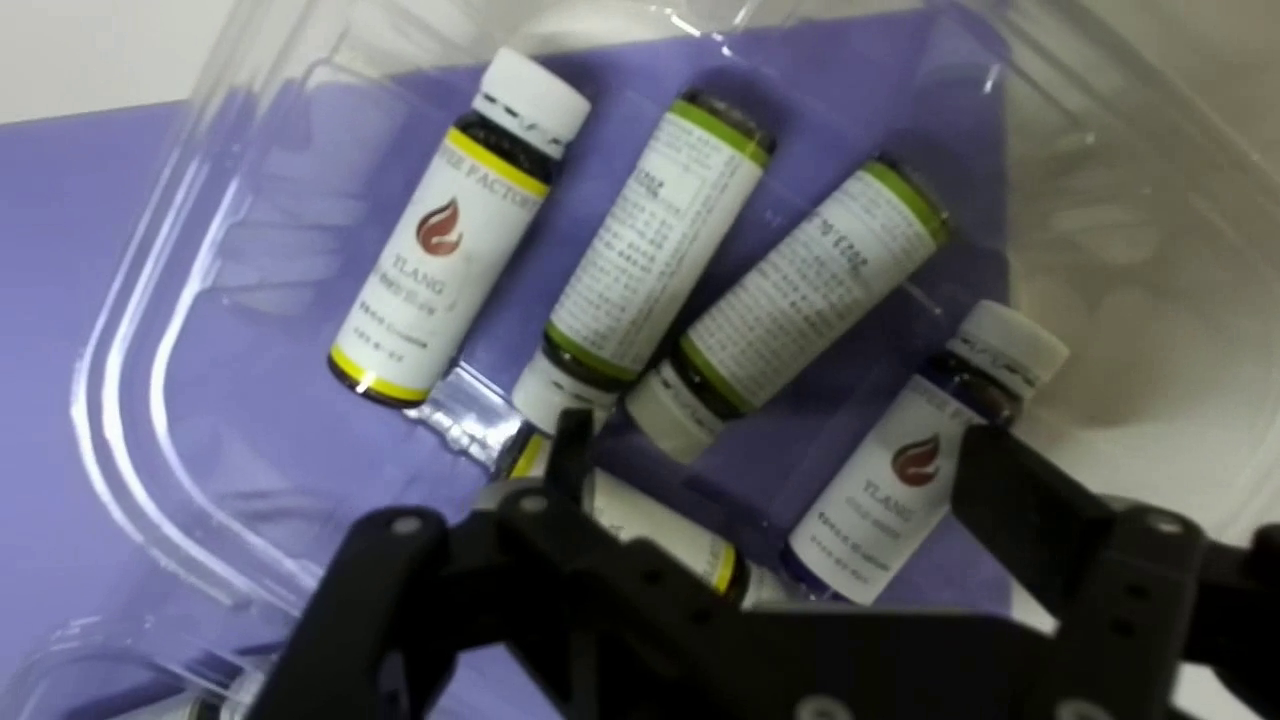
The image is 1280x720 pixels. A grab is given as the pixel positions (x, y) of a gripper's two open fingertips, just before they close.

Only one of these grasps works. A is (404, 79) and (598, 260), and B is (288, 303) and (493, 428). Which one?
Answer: B

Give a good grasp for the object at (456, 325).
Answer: [[345, 274], [493, 362]]

